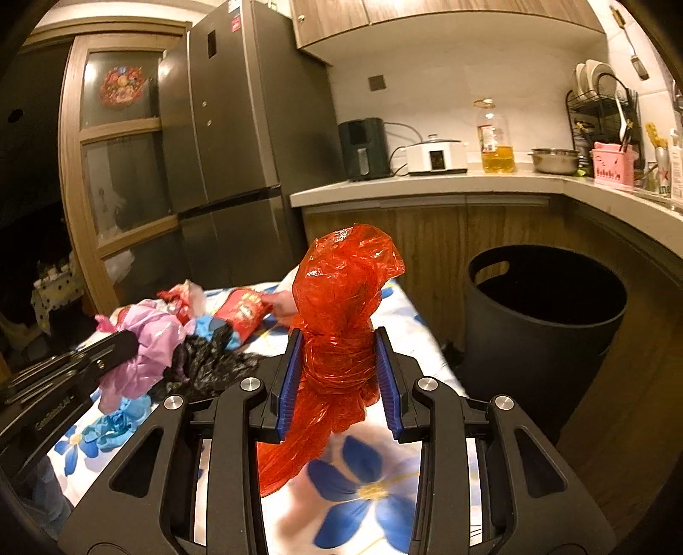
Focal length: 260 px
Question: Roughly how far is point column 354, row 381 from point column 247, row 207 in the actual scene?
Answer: The vector from point column 354, row 381 to point column 247, row 207 has a length of 37.0 inches.

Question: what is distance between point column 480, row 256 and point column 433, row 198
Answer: The segment joining point column 480, row 256 and point column 433, row 198 has a length of 20.1 inches.

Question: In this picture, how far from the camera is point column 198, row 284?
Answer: Relative to the camera, point column 198, row 284 sits at a depth of 51.8 inches.

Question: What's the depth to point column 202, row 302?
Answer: From the viewpoint of this photo, point column 202, row 302 is 15.2 inches away.

